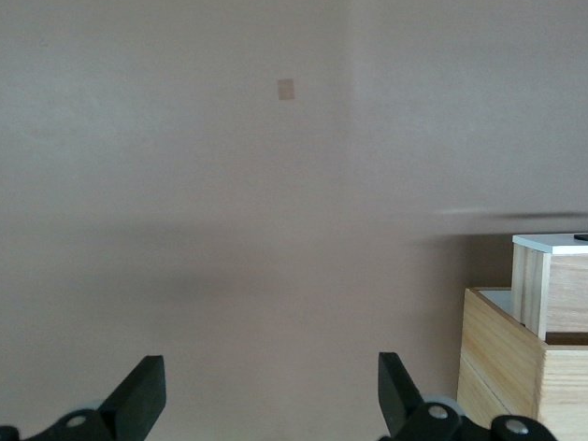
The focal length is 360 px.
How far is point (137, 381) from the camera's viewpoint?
0.127 metres

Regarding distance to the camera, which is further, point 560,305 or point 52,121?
point 52,121

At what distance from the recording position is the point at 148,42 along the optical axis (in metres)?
0.544

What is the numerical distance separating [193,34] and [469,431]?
58.9 cm

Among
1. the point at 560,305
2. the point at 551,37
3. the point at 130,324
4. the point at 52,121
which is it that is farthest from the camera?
the point at 130,324

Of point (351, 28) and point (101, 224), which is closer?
point (351, 28)

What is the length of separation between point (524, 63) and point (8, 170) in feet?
2.681

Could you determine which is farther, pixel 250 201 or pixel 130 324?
pixel 130 324

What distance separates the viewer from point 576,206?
1.846 feet

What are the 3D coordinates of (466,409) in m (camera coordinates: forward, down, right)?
(0.579, 0.308, 0.281)

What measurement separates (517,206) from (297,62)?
409 mm

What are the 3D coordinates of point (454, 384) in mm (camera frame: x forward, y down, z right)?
(618, 284, 279)

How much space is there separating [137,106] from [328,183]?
319 mm

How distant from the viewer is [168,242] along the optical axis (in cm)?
59.4

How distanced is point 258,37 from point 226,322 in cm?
45.5

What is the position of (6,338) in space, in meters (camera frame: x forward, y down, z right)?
(0.631, 0.207, -0.504)

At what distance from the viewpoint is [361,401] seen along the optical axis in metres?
0.629

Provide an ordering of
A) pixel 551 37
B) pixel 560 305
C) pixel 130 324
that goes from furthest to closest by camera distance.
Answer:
pixel 130 324 → pixel 551 37 → pixel 560 305

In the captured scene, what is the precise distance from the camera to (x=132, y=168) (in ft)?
1.889

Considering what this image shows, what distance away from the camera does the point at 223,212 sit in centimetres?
58.2

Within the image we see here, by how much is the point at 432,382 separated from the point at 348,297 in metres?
0.215

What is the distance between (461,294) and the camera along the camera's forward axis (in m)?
0.592

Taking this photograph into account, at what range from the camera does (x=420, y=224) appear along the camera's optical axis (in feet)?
1.888
